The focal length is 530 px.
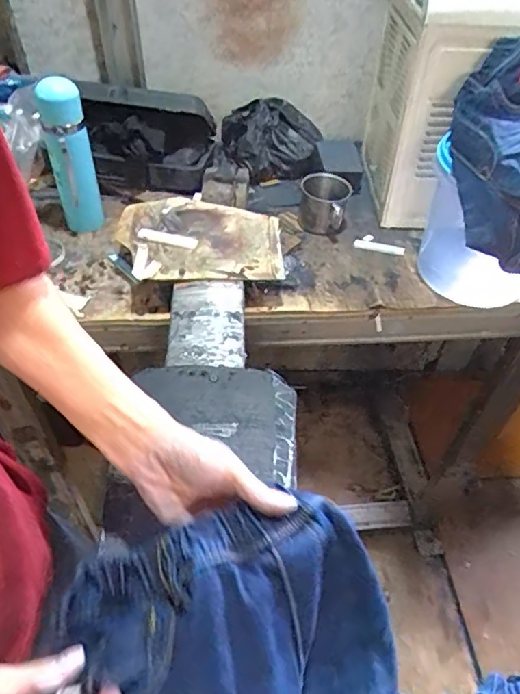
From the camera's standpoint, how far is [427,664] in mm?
1193

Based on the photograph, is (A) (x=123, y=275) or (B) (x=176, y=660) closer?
(B) (x=176, y=660)

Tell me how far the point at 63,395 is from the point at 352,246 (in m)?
0.557

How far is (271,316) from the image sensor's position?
2.545 ft

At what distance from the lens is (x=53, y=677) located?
1.160 feet

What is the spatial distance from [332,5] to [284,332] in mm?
644

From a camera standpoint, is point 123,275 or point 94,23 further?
point 94,23

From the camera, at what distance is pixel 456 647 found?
1.225m

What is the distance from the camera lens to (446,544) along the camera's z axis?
54.49 inches

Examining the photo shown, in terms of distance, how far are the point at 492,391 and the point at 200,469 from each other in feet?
4.111

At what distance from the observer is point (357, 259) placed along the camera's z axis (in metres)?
0.838

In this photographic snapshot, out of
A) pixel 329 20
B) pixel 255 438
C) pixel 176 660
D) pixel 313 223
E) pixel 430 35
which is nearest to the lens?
pixel 176 660

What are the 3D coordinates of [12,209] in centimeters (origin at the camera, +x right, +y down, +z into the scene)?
(-17.6, -9.8, 37.8)

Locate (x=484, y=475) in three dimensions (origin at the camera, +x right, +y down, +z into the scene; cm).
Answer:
(61.2, 34.9, 144.3)

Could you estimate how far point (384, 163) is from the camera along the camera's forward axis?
2.879ft

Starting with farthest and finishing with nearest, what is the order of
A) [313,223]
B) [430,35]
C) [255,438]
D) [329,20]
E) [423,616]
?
[423,616], [329,20], [313,223], [430,35], [255,438]

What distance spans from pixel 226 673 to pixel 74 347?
10.91 inches

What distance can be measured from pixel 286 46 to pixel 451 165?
21.07 inches

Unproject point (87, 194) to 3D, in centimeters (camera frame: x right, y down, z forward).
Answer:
(-27.9, -24.6, 85.6)

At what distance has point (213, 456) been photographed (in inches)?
17.41

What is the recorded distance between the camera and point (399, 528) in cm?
133.7

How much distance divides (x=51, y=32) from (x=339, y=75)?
55.4cm

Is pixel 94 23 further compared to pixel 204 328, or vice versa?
pixel 94 23
